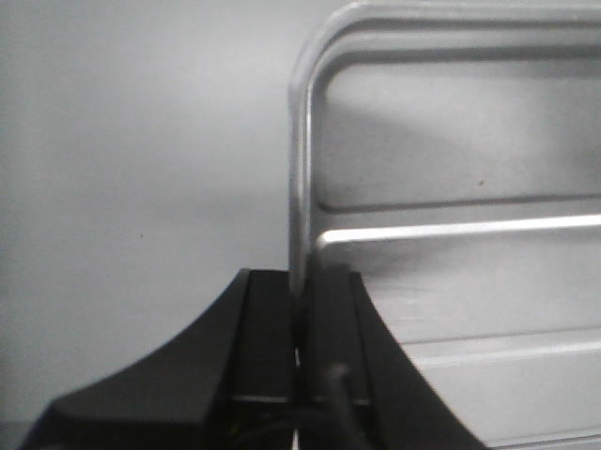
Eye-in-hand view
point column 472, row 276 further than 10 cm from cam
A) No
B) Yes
B
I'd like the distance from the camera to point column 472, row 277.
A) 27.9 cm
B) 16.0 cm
B
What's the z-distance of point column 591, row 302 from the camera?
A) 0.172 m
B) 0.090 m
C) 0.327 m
A
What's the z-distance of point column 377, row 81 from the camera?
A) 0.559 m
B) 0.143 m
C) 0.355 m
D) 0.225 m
B
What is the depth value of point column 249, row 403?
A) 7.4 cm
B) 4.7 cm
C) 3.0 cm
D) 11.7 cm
A
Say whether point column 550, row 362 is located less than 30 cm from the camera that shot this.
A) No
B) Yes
B
